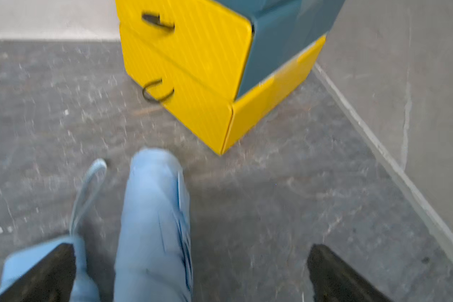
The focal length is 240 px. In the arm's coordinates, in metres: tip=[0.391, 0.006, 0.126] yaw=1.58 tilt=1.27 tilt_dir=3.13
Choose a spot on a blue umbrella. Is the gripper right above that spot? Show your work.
Blue umbrella: pixel (154, 228)
Where the gripper would land: (187, 297)
Error right in the image ≈ -0.024 m
Error up in the image ≈ 0.033 m
Image right, in the arm's axes = (cos(yaw), sin(yaw)) = (cos(1.58), sin(1.58)) = (-0.009, 1.000)
Image up, in the arm's axes = (-sin(yaw), cos(yaw)) = (-1.000, -0.009)
Move = error right × image right + error up × image up = -0.024 × (-0.009, 1.000) + 0.033 × (-1.000, -0.009) = (-0.033, -0.024) m
New position = tip + move = (0.391, 0.006) + (-0.033, -0.024) = (0.358, -0.018) m
Length of the move = √((-0.033)² + (-0.024)²) = 0.041 m
Lined up (within 0.02 m)? 0.041 ≥ 0.02, so no
